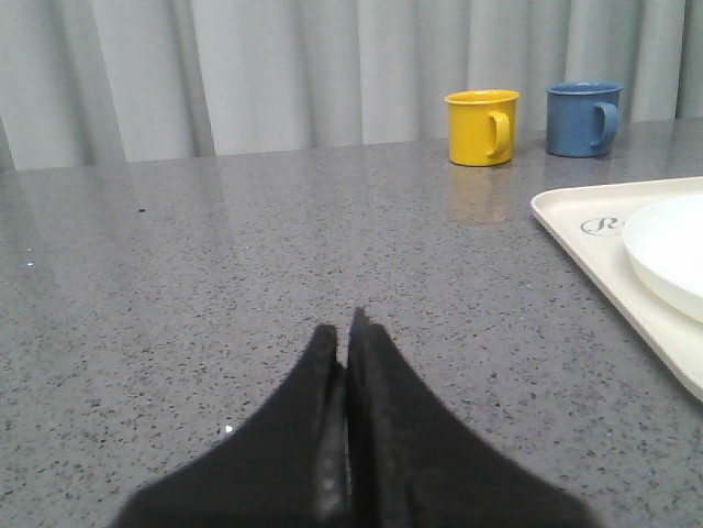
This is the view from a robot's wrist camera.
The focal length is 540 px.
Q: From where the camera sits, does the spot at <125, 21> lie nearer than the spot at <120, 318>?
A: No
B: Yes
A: A
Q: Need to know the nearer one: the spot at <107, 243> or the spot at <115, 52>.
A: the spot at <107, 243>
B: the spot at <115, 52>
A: A
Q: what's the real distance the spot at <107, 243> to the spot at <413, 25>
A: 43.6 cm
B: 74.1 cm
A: A
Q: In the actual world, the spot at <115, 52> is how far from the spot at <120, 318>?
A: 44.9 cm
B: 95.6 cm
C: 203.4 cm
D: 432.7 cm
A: A
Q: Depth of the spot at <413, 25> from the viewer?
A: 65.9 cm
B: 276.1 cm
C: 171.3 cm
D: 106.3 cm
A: A
